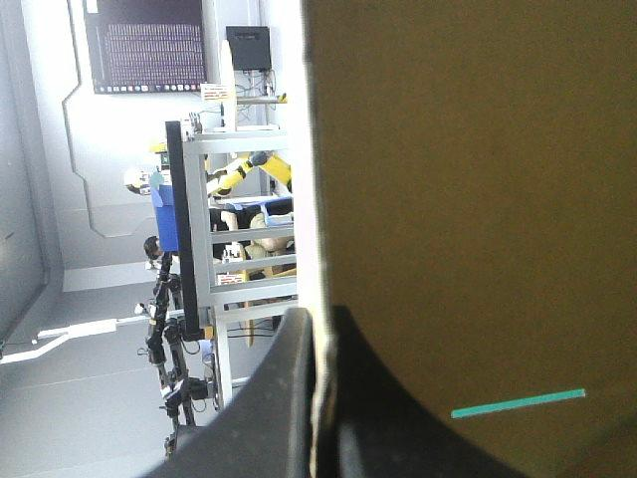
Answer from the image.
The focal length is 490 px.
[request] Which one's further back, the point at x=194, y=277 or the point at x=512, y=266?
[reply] point at x=194, y=277
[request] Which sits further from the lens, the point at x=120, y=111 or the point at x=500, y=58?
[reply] point at x=120, y=111
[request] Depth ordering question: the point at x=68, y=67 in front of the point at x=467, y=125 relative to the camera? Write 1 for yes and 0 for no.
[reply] 0
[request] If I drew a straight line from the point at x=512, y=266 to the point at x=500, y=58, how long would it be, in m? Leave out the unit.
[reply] 0.06
